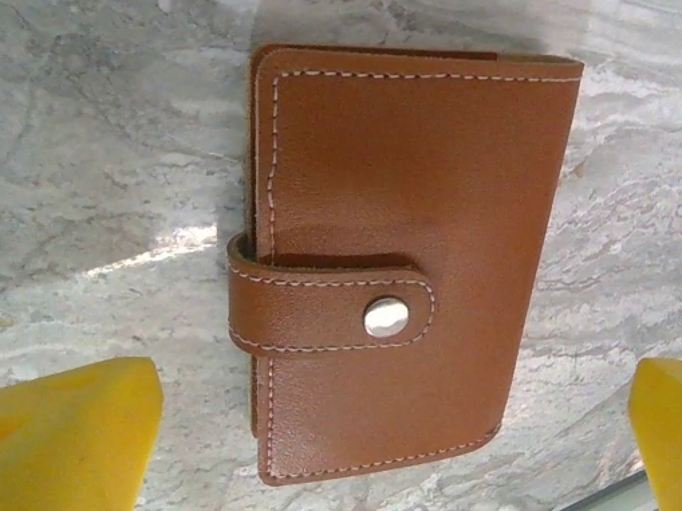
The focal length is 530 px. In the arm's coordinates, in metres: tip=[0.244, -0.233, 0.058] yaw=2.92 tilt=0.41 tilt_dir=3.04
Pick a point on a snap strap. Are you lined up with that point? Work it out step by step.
Snap strap: at (334, 303)
Where the gripper would land: (355, 320)
Offset right in the image ≈ -0.004 m
Offset up in the image ≈ 0.005 m
Image right, in the arm's axes = (cos(yaw), sin(yaw)) = (cos(2.92), sin(2.92)) = (-0.976, 0.220)
Image up, in the arm's axes = (-sin(yaw), cos(yaw)) = (-0.220, -0.976)
Move = offset right × image right + offset up × image up = -0.004 × (-0.976, 0.220) + 0.005 × (-0.220, -0.976) = (0.003, -0.006) m
Target = tip + move = (0.244, -0.233) + (0.003, -0.006) = (0.247, -0.239) m
Distance to move = √(0.003² + (-0.006)²) = 0.007 m
Lined up (within 0.02 m)? 0.007 < 0.02, so yes
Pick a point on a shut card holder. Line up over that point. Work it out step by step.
Shut card holder: at (414, 203)
Where the gripper would land: (355, 320)
Offset right in the image ≈ 0.014 m
Offset up in the image ≈ 0.024 m
Image right, in the arm's axes = (cos(yaw), sin(yaw)) = (cos(2.92), sin(2.92)) = (-0.976, 0.220)
Image up, in the arm's axes = (-sin(yaw), cos(yaw)) = (-0.220, -0.976)
Move = offset right × image right + offset up × image up = 0.014 × (-0.976, 0.220) + 0.024 × (-0.220, -0.976) = (-0.019, -0.020) m
Target = tip + move = (0.244, -0.233) + (-0.019, -0.020) = (0.225, -0.253) m
Distance to move = √((-0.019)² + (-0.020)²) = 0.028 m
Lined up to begin with (within 0.02 m)? 0.028 ≥ 0.02, so no
